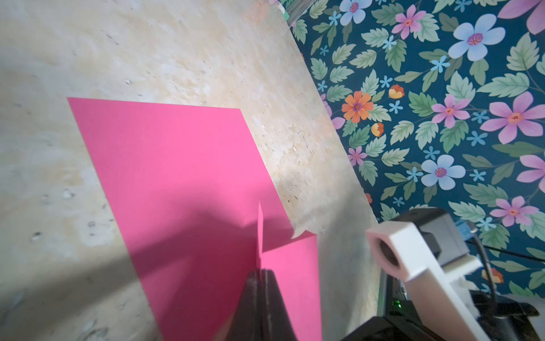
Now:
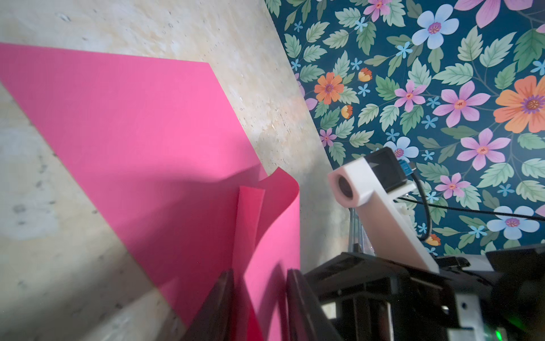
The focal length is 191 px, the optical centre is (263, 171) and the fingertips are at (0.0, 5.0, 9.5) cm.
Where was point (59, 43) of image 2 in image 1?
[123, 101]
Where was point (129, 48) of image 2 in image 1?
[170, 97]
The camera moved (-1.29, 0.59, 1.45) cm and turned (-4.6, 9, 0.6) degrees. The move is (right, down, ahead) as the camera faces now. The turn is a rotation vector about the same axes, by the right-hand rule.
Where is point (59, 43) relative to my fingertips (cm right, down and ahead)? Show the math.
Match in image 1: (123, 101)
Lens distortion: small
With the camera's turn undone = (123, 101) rotated by (4.6, -9, -0.6) degrees = (63, 73)
Parallax in y = 73 − 43 = 30 px
Pixels from centre = 73 − 171 = -98 px
Depth = (focal length × move down − pixels from centre × move ahead) / parallax = (191 × 0.59 − (-98) × 1.45) / 30 = (112.69 − (-142.1)) / 30 = 254.79 / 30 = 8.5 cm
Right of the camera ≈ -9.2 cm
Down from the camera ≈ -5.4 cm
Offset = (right, down, depth) − fingertips = (-9.2, -5.4, 8.5) − (0.0, 5.0, 9.5) = (-9.2, -10.4, -1.0) cm
Between the fingers? no
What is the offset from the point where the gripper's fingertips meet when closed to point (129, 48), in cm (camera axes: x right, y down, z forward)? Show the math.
Match in image 1: (170, 97)
Lens distortion: small, but non-square pixels can throw off triangulation
Depth ≈ 11.9 cm
Right of the camera ≈ -8.4 cm
Down from the camera ≈ -7.2 cm
Offset = (right, down, depth) − fingertips = (-8.4, -7.2, 11.9) − (0.0, 5.0, 9.5) = (-8.4, -12.2, 2.4) cm
Between the fingers? no
